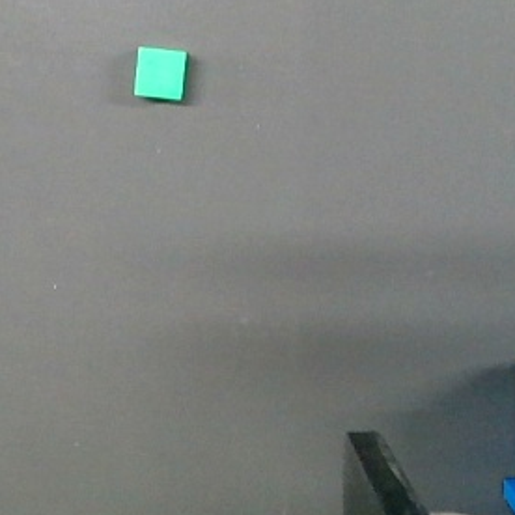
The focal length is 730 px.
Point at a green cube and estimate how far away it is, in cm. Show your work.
Pixel: (161, 71)
Edge pixels: (157, 99), (164, 49)
Size in the image = √((164 - 157)² + (99 - 49)²) = 50 px
True size ≈ 3.7 cm
Depth = focal length × true size / size in the image = 730 × 3.7 / 50 = 54.0 cm
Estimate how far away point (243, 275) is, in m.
0.597
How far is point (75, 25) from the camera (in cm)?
55.9
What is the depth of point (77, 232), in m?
0.593
